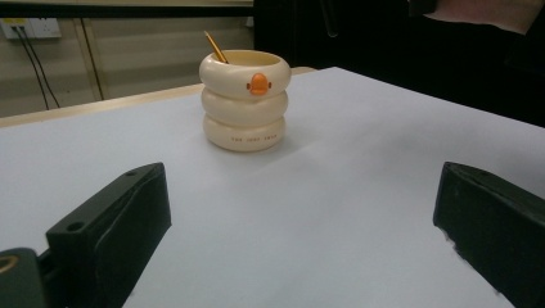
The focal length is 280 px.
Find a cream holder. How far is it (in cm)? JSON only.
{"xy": [243, 95], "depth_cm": 28.3}
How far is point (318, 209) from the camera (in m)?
0.25
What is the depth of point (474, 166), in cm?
33.7
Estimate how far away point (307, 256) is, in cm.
20.6
